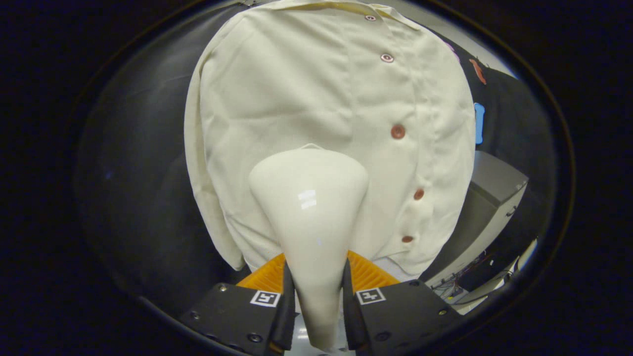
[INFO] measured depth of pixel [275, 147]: 12.6 cm
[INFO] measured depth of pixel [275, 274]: 9.0 cm
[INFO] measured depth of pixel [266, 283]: 7.6 cm
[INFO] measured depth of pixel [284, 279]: 8.4 cm
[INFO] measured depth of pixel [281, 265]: 10.3 cm
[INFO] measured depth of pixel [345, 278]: 8.5 cm
